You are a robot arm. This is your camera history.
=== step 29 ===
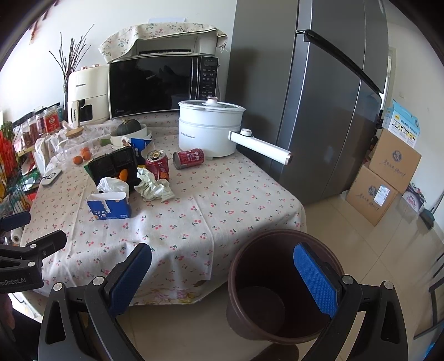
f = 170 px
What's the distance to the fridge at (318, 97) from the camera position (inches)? roughly 18.3 in
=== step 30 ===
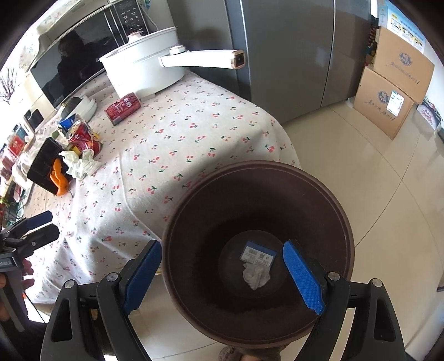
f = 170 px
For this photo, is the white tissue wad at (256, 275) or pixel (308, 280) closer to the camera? pixel (308, 280)
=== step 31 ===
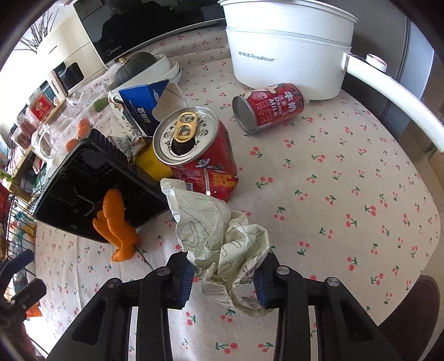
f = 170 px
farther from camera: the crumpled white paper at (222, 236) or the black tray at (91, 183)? the black tray
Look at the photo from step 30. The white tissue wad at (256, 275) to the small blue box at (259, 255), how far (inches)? roughly 2.3 in
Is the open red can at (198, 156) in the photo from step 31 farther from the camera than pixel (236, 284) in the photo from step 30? no
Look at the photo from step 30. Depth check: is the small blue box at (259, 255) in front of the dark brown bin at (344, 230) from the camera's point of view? no
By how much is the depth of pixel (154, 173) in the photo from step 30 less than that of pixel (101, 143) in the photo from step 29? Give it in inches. 10.8 in
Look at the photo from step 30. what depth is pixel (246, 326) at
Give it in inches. roughly 7.5 in
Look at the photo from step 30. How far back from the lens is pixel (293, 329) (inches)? roughly 5.9 in
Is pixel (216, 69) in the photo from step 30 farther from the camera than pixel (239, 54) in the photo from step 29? no
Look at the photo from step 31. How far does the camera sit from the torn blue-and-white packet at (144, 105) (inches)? roughly 6.2 in
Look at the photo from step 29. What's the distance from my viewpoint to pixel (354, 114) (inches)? roughly 23.5 in
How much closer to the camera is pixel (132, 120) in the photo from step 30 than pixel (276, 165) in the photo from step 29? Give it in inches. 12.6 in
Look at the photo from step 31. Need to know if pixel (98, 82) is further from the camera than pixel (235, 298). yes
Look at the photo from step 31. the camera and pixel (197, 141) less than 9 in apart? yes
